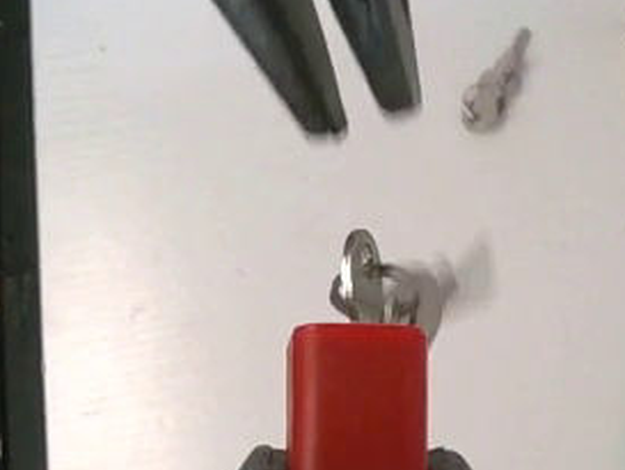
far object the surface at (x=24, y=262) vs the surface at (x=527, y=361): the surface at (x=24, y=262)
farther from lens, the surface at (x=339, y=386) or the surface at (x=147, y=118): the surface at (x=147, y=118)
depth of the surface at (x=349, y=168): 40cm
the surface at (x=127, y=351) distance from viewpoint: 39cm
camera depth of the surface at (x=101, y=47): 44cm
